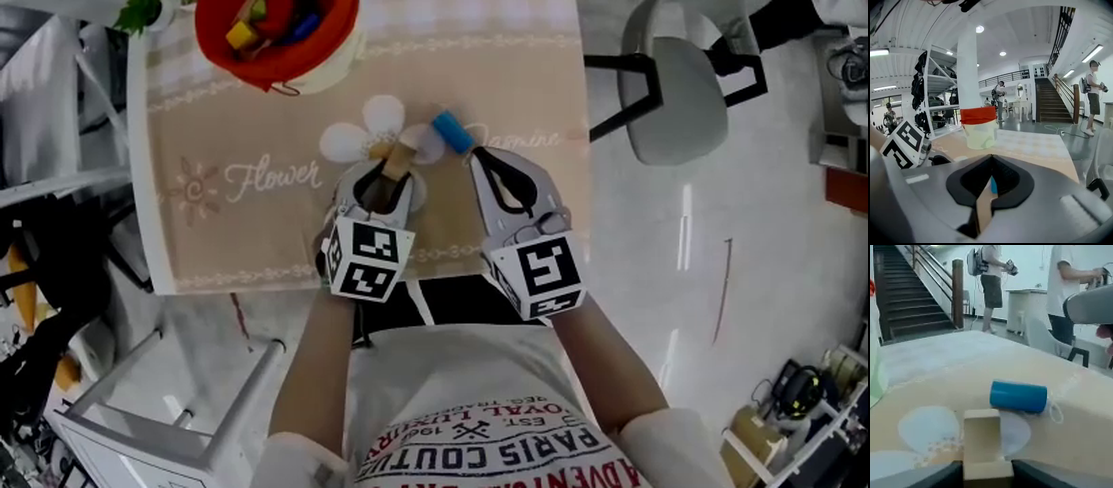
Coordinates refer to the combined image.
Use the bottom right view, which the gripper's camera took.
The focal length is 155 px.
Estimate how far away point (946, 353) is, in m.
0.33
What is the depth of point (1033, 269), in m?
2.66
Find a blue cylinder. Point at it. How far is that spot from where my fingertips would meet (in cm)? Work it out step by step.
Where the fingertips would meet: at (995, 457), depth ≈ 11.0 cm
Blue cylinder: at (1019, 397), depth ≈ 16.3 cm
Ahead = object depth − fingertip depth = 16.3 − 11.0 = 5.3 cm
Right of the fingertips ≈ 3.0 cm
Down from the fingertips ≈ -4.1 cm
Distance = √(ahead² + right² + down²) = √(5.3² + 3.0² + (-4.1)²) = 7.3 cm
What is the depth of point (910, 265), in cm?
354.6
